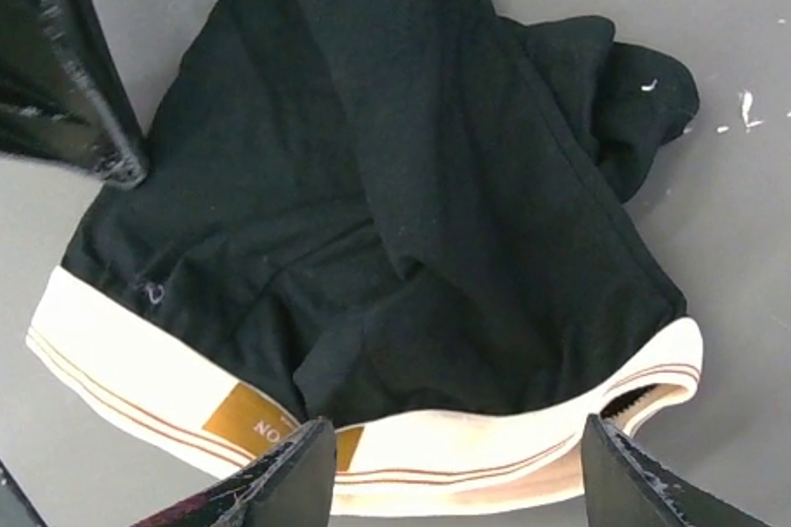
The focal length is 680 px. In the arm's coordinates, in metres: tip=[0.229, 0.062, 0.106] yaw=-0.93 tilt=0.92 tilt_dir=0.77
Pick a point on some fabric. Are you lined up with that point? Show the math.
Fabric: at (320, 132)
Going straight down, the gripper lands at: (498, 417)
Error right in the picture ≈ -0.070 m
Error up in the picture ≈ 0.103 m
Picture right, in the arm's axes = (cos(yaw), sin(yaw)) = (cos(-0.93), sin(-0.93)) = (0.598, -0.802)
Picture up, in the arm's axes = (-sin(yaw), cos(yaw)) = (0.802, 0.598)
Move = error right × picture right + error up × picture up = -0.070 × (0.598, -0.802) + 0.103 × (0.802, 0.598) = (0.041, 0.118) m
Goal = tip + move = (0.229, 0.062) + (0.041, 0.118) = (0.270, 0.180) m
Length of the move = √(0.041² + 0.118²) = 0.125 m
Lined up (within 0.02 m)? 0.125 ≥ 0.02, so no
